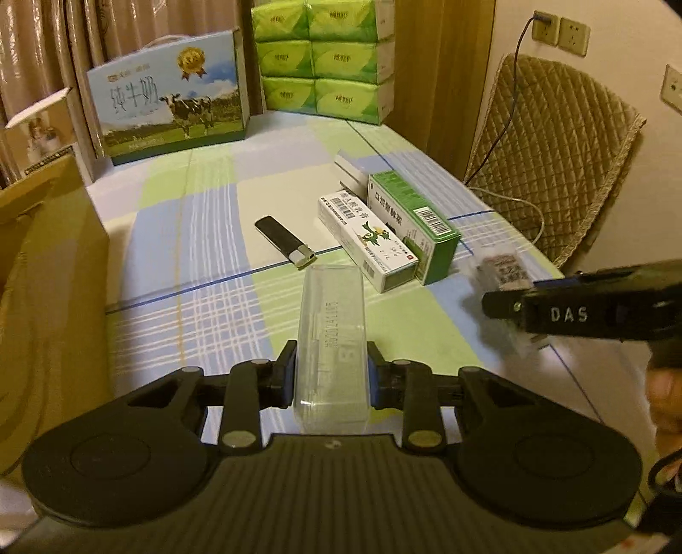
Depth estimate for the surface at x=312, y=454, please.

5.7 cm

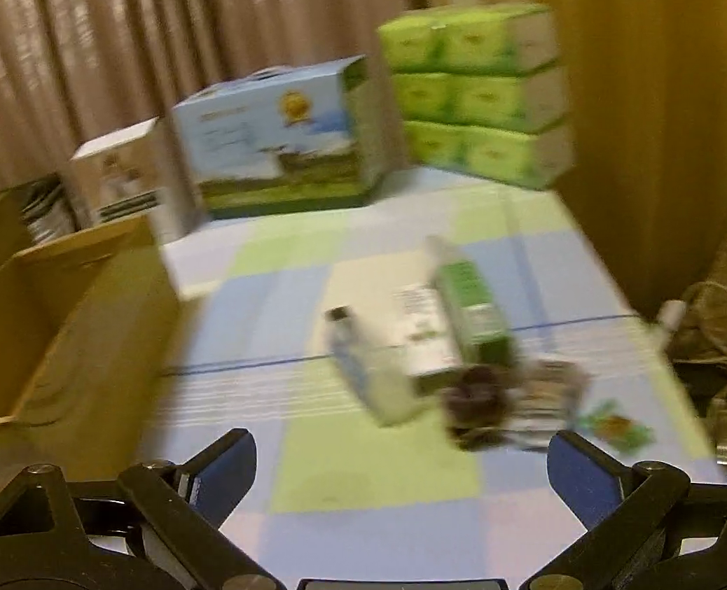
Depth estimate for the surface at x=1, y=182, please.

177.0 cm

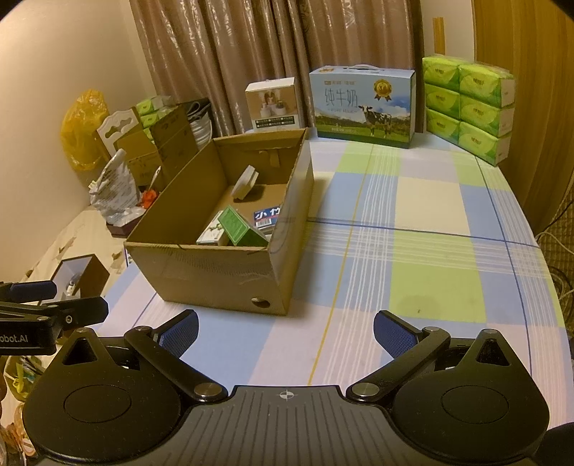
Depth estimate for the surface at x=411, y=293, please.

35.1 cm

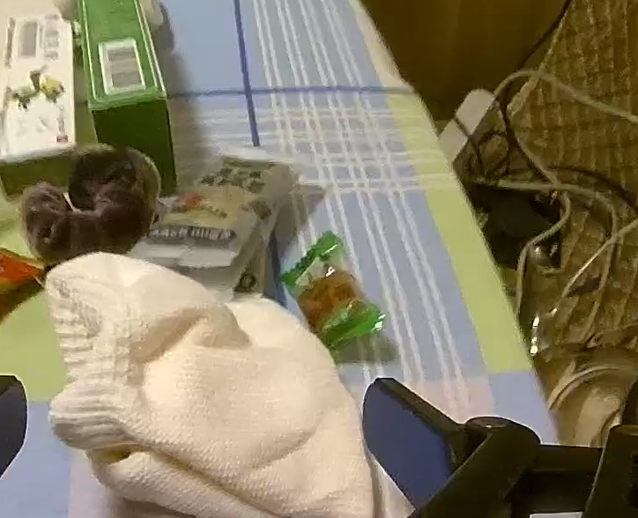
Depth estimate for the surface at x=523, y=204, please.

75.9 cm

